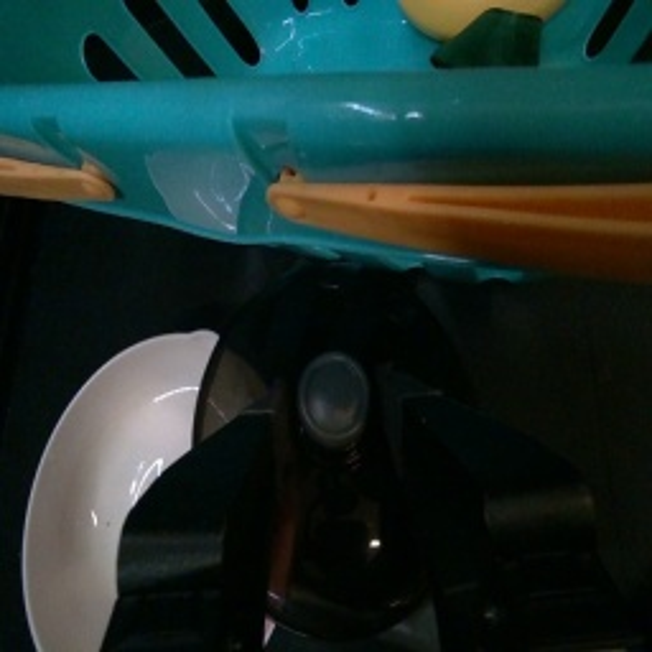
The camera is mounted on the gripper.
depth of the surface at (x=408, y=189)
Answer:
2.6 in.
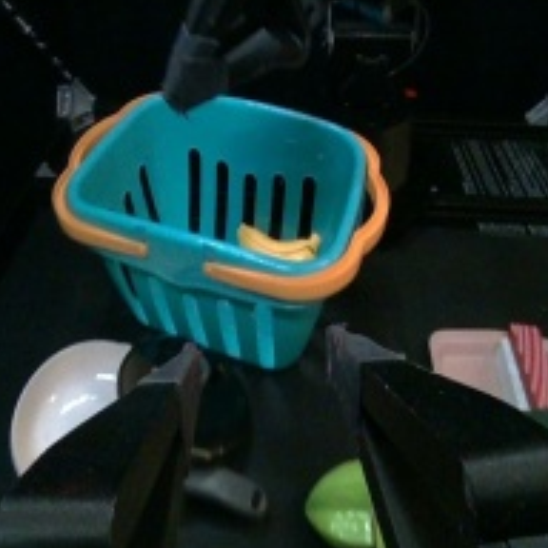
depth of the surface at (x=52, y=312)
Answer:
17.6 in.
